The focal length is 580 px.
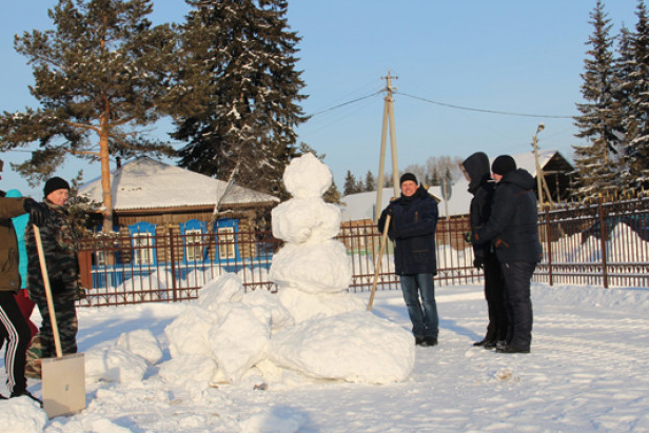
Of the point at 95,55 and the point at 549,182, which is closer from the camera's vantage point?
the point at 95,55

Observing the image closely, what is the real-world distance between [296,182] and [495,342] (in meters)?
2.56

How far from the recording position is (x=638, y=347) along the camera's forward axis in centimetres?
579

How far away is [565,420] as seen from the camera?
3412mm

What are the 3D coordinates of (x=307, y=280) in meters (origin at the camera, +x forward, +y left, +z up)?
(5.71, 0.17, -0.63)

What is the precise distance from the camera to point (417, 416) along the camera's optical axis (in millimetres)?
3685

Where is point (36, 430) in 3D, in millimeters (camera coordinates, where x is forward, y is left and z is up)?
(3589, 1750, -1300)

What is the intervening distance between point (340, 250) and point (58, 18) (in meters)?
20.0

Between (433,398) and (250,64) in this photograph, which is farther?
(250,64)

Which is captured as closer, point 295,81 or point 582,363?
point 582,363

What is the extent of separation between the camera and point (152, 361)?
19.4 ft

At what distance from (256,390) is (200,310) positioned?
1249mm

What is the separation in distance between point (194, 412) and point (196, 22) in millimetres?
22875

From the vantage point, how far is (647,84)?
88.9 feet

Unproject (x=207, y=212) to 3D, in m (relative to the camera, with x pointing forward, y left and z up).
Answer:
(24.82, 4.96, 0.18)

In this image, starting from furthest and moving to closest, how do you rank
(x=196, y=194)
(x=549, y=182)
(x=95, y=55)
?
(x=549, y=182) → (x=196, y=194) → (x=95, y=55)

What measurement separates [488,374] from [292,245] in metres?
2.32

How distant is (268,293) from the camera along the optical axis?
5.71 meters

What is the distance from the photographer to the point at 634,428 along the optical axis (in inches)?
127

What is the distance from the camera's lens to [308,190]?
19.7 ft

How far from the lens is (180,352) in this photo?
5.47 meters

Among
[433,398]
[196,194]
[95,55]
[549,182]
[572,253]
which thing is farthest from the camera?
[549,182]

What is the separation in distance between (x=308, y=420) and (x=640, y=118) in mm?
29672
